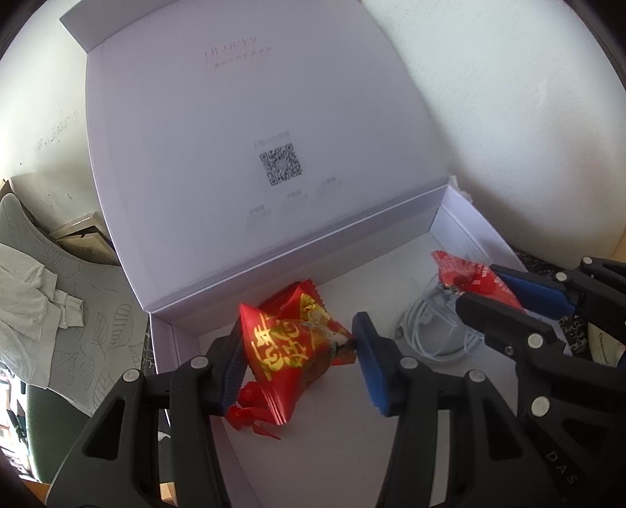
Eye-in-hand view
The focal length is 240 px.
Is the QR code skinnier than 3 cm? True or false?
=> true
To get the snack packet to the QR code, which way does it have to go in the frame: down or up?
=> up
